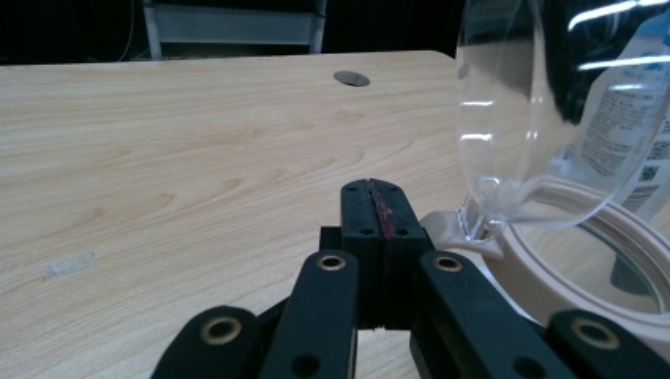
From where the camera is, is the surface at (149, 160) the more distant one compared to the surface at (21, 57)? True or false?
False.

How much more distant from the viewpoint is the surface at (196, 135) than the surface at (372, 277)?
0.216 m.

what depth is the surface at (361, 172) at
0.300 m.

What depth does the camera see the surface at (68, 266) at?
0.187 m.

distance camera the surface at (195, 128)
0.306 m.

